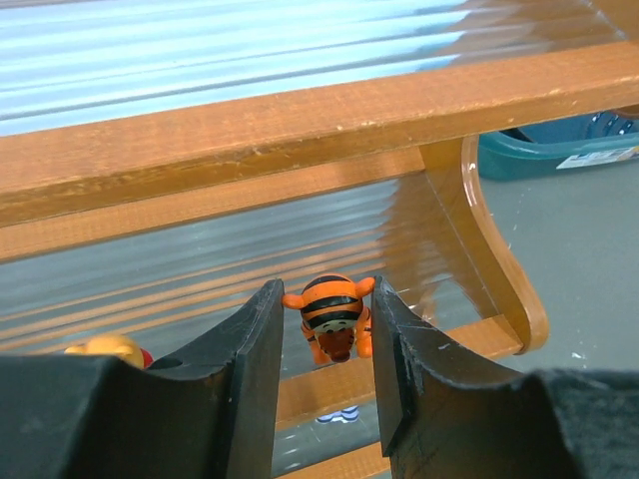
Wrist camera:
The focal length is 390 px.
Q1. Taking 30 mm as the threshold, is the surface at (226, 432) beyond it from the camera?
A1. yes

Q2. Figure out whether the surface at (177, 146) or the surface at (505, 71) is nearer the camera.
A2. Comparing the surface at (505, 71) with the surface at (177, 146), the nearer to the camera is the surface at (177, 146).

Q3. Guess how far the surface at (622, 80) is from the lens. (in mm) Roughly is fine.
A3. The depth of the surface at (622, 80) is 102 mm.

